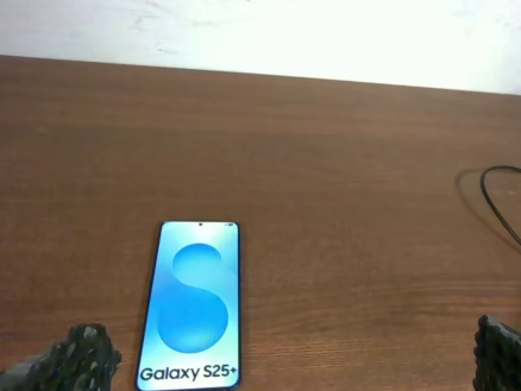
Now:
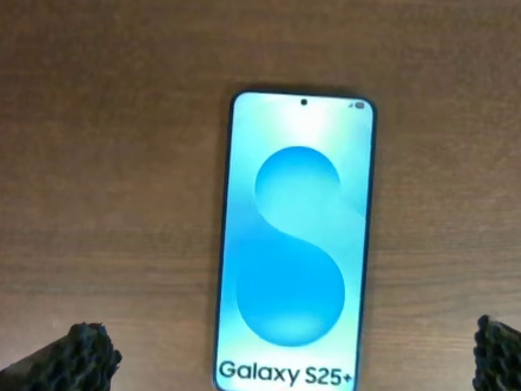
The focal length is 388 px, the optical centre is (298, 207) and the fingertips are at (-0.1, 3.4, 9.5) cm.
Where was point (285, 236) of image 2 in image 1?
[190, 288]
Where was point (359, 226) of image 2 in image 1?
[234, 279]
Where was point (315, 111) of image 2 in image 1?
[206, 227]
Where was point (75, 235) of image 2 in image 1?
[47, 301]
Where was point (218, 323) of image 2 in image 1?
[141, 346]
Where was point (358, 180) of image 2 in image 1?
[232, 257]
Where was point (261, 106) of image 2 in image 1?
[177, 226]
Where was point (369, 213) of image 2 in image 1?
[239, 272]
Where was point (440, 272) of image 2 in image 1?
[288, 307]
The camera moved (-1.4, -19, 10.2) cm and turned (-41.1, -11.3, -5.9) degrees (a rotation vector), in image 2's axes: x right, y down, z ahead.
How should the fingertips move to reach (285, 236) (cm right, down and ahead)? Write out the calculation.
Same point in image 1: (190, 288)
Lens distortion: small
With the camera's turn undone = (190, 288) rotated by (41.1, 11.3, 5.9) degrees = (271, -18)
Shift in y = -18 - 236 = -254 px
Pixels from centre = -18 - 207 = -225 px
Depth = (focal length * move down - pixels from centre * move ahead) / shift = (388 * (-19) - (-225) * 10.2) / (-254) = (-7372 - (-2295)) / (-254) = -5077 / (-254) = 20.0 cm
Right of the camera = (x - centre x) * depth / focal length = (285 - 298) * 20.0 / 388 = -0.7 cm
Down from the camera = (y - centre y) * depth / focal length = (236 - 207) * 20.0 / 388 = 1.5 cm
Offset = (right, down, depth) - fingertips = (-0.7, 1.5, 20.0) - (-0.1, 3.4, 9.5) = (-0.6, -1.9, 10.5) cm
Is that point where the fingertips would close? no
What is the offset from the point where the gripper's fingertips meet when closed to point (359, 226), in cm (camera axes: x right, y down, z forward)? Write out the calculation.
Same point in image 1: (234, 279)
Lens distortion: small
With the camera's turn undone = (234, 279) rotated by (41.1, 11.3, 5.9) degrees = (319, -26)
Shift in y = -26 - 226 = -252 px
Pixels from centre = -26 - 207 = -233 px
Depth = (focal length * move down - pixels from centre * move ahead) / shift = (388 * (-19) - (-233) * 10.2) / (-252) = (-7372 - (-2376.6)) / (-252) = -4995.4 / (-252) = 19.8 cm
Right of the camera = (x - centre x) * depth / focal length = (359 - 298) * 19.8 / 388 = 3.1 cm
Down from the camera = (y - centre y) * depth / focal length = (226 - 207) * 19.8 / 388 = 1.0 cm
Offset = (right, down, depth) - fingertips = (3.1, 1.0, 19.8) - (-0.1, 3.4, 9.5) = (3.2, -2.4, 10.3) cm
Is that point where the fingertips would close? no
